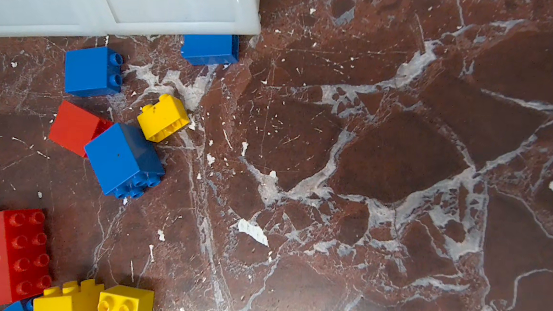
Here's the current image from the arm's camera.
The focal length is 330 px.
### After spinning the image a half circle, would the small blue plastic brick located at (93, 67) lie left or right of centre? Format: JSON
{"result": "right"}

### To shove the adjacent small yellow plastic brick located at (125, 305) toward the middle of the image, which side of it do you press on, left or right? Format: JSON
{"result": "left"}

